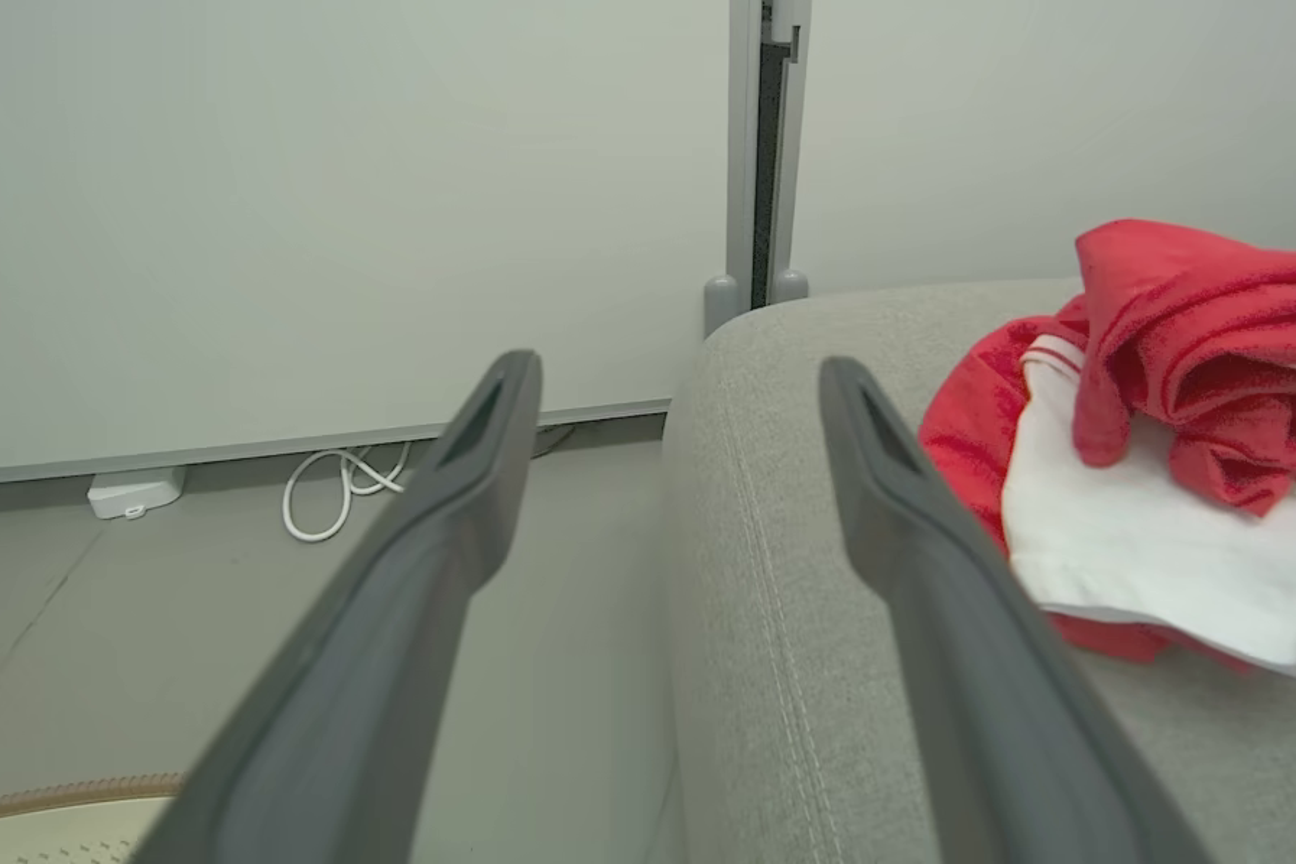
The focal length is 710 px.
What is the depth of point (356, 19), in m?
0.598
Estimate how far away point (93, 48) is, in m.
0.574
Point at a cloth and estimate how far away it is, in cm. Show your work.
Position in the image: (1189, 432)
Opposite edges: (1201, 643), (1249, 247)
Size in pixels = sqrt((1249 - 1201)^2 + (643 - 247)^2) = 399 px
Real size ≈ 12.9 cm
Distance = focal length * real size / size in pixels = 710 * 12.9 / 399 = 23.0 cm
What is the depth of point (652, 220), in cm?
73.3
